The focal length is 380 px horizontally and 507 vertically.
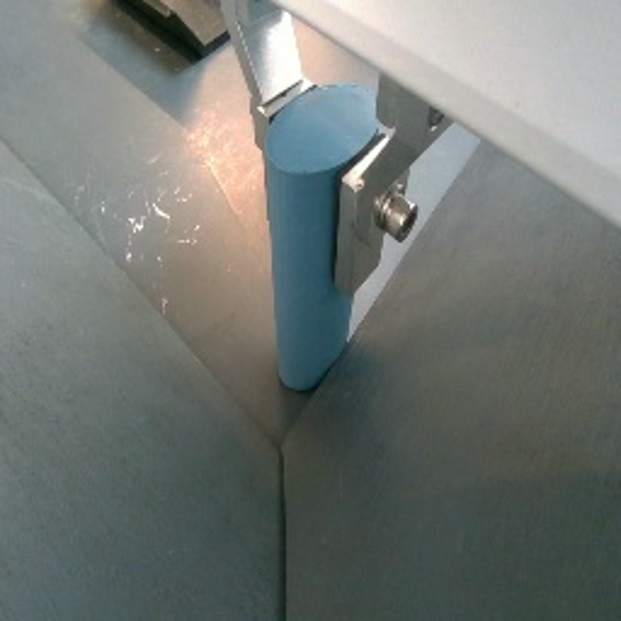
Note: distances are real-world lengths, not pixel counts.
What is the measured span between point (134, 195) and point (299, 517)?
0.605ft

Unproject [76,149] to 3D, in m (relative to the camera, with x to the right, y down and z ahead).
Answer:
(-0.152, -0.081, 0.251)

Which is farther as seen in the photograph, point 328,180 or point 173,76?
point 173,76

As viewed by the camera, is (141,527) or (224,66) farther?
(224,66)

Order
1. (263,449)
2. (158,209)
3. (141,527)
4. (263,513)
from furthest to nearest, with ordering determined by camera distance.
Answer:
1. (158,209)
2. (263,449)
3. (263,513)
4. (141,527)

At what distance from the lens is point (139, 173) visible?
0.805ft

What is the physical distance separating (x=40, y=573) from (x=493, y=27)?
125mm

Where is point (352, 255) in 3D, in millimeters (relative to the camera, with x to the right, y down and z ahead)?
(17, -14, 127)

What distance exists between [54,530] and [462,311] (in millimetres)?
145

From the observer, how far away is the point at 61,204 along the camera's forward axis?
0.757 ft

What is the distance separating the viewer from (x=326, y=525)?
0.402 ft

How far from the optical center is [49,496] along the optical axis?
0.10 m

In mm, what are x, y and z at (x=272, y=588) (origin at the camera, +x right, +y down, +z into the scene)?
(-9, 65, 116)

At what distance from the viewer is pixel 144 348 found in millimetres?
164

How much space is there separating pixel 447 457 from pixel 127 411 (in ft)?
0.35

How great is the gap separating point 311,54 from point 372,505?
286 millimetres

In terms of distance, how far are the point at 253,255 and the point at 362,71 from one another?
0.557 feet

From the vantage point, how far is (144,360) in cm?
15.9

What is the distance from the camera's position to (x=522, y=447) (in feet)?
0.32

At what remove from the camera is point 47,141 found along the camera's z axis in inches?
9.95

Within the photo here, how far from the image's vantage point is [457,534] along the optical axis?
94 mm

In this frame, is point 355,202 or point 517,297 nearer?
point 355,202

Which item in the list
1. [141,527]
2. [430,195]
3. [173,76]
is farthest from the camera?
[173,76]
